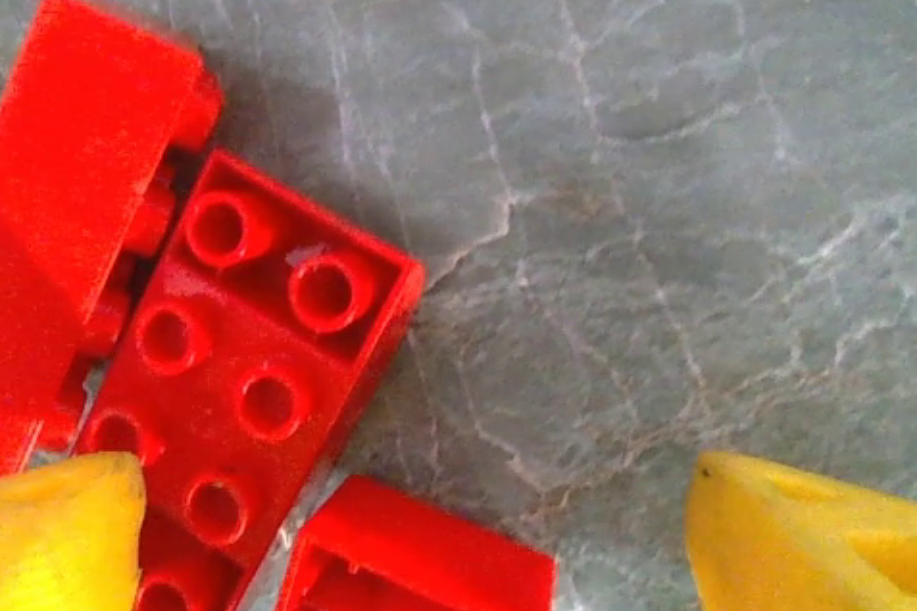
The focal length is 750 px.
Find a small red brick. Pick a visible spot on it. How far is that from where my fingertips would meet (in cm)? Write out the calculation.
Where the fingertips would meet: at (416, 489), depth ≈ 9.3 cm
Small red brick: at (406, 590), depth ≈ 9.4 cm
Forward = object depth - fingertip depth = 9.4 - 9.3 = 0.1 cm
Right of the fingertips ≈ -0.1 cm
Down from the fingertips ≈ 1.3 cm
Distance = √(forward² + right² + down²) = √(0.1² + (-0.1)² + 1.3²) = 1.3 cm
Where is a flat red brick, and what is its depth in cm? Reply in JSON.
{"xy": [241, 396], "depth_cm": 9.4}
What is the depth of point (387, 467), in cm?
11.4
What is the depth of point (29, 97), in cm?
8.8
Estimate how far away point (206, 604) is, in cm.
9.8
